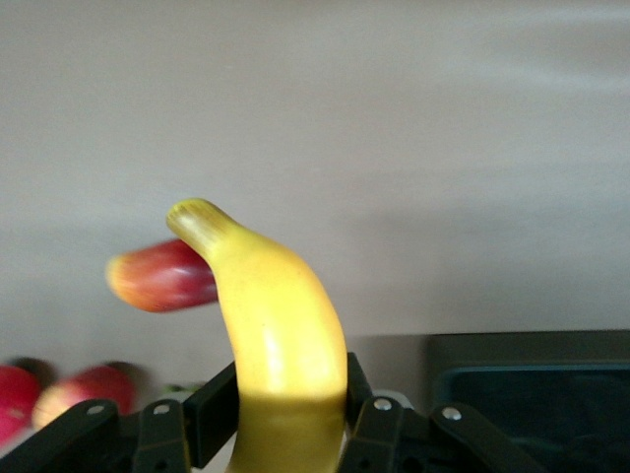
Query: Compute the depth of pixel [265, 116] in camera coordinates. (in centimetres) Answer in JSON.
Result: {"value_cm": 36.2}
Query: Estimate the distance between the camera and the yellow banana @ [281, 325]. (in centimetres) Answer in JSON.
Result: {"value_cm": 12.4}
Query: how far away is pixel [352, 95] from the camera in this shot
(in centimetres) Answer in JSON.
Result: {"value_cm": 35.6}
Query: For this image, determine the depth of the red fruit @ [162, 277]. (in centimetres) Answer in JSON.
Result: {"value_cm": 32.1}
Query: Where along the depth axis is pixel [122, 97], counting from the camera? (in centimetres) Answer in JSON.
Result: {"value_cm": 37.1}
Query: Give an estimate of the distance between the red fruit @ [162, 277] and the yellow banana @ [281, 325]. (in centimetres) Answer in JSON.
Result: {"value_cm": 23.0}
